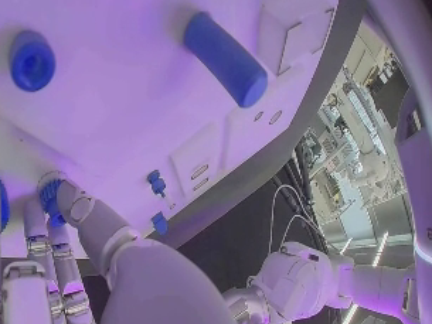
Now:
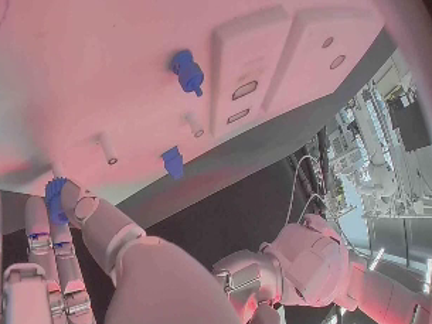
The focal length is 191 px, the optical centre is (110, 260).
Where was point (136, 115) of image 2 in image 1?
[128, 207]
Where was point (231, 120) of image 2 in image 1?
[196, 188]
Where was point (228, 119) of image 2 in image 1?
[194, 188]
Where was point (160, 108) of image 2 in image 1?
[143, 199]
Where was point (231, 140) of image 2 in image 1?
[204, 194]
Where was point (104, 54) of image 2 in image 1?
[106, 190]
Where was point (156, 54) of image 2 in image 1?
[135, 179]
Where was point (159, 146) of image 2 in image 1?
[146, 217]
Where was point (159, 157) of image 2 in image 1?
[148, 222]
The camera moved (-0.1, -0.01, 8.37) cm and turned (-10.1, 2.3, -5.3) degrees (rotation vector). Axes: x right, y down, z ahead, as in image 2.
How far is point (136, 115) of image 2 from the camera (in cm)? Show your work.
Same point in image 1: (128, 207)
Lens distortion: too large to triangulate
Estimated depth ≈ 12.3 cm
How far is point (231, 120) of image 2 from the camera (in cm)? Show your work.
Same point in image 1: (196, 188)
Lens distortion: too large to triangulate
Estimated depth ≈ 14.8 cm
